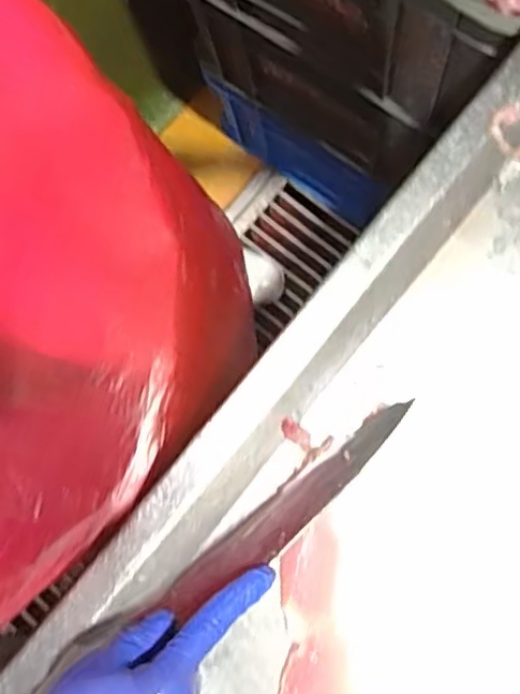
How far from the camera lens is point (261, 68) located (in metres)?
1.07

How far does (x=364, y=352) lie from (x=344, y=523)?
0.404 feet

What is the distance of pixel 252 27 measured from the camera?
0.95m

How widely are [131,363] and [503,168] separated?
0.32 m

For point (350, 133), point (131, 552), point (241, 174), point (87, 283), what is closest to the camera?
point (87, 283)

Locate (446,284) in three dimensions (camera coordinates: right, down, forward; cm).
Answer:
(14.1, -4.9, 53.6)

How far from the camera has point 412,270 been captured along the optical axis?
53.3cm

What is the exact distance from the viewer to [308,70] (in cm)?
96.7

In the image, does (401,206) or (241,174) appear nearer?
(401,206)

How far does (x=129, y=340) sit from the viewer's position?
0.38m

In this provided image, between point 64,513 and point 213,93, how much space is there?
1.07 metres

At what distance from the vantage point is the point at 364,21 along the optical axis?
80.4 centimetres

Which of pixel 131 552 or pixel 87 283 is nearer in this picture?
pixel 87 283

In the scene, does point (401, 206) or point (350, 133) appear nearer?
point (401, 206)

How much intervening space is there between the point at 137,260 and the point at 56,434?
0.09 meters

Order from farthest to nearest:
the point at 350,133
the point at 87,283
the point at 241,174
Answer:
the point at 241,174, the point at 350,133, the point at 87,283

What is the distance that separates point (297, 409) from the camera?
528 mm

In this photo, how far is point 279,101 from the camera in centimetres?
113.5

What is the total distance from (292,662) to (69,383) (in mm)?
271

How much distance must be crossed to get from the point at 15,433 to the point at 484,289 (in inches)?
14.02

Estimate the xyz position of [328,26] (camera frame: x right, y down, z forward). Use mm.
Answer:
(83, -389, 853)

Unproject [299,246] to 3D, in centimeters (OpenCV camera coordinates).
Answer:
(7.9, -20.2, 140.3)

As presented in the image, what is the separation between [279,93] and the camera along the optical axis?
3.630ft
